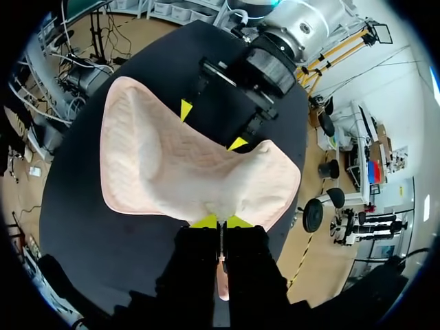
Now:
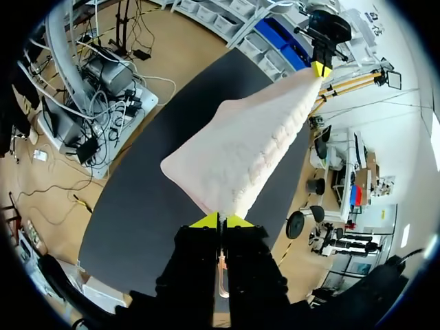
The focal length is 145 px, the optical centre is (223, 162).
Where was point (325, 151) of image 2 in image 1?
[332, 127]
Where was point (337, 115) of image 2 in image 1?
[337, 90]
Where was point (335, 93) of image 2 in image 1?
[328, 64]
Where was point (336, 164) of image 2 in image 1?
[346, 144]
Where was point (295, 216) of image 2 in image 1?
[312, 206]
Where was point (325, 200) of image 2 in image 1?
[341, 183]
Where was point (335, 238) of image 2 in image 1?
[357, 224]
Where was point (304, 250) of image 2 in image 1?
[326, 243]
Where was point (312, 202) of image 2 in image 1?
[328, 187]
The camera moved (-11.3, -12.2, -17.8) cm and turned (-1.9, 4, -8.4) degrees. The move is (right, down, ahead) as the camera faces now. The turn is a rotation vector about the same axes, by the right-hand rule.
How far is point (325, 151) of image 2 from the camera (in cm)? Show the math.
Same point in image 1: (332, 127)
Lens distortion: too large to triangulate
Depth ≈ 157.3 cm
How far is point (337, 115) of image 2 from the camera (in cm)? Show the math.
Same point in image 1: (337, 90)
Lens distortion: too large to triangulate
Depth ≈ 184.0 cm
